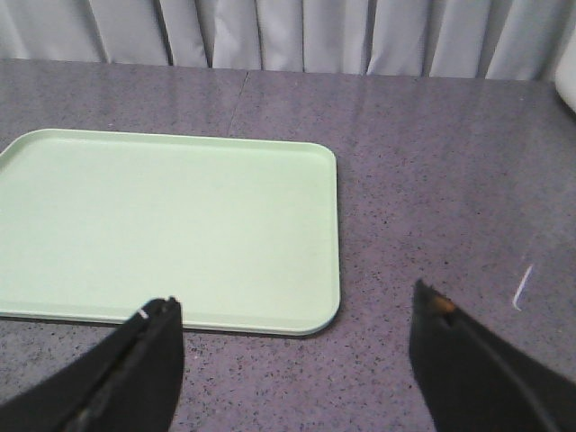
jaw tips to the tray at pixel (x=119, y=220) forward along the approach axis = 30 cm
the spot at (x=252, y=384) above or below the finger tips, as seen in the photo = below
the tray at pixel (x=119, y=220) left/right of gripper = left
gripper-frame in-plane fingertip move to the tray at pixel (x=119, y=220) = left 17 cm; down 9 cm
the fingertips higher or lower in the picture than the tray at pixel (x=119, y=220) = lower
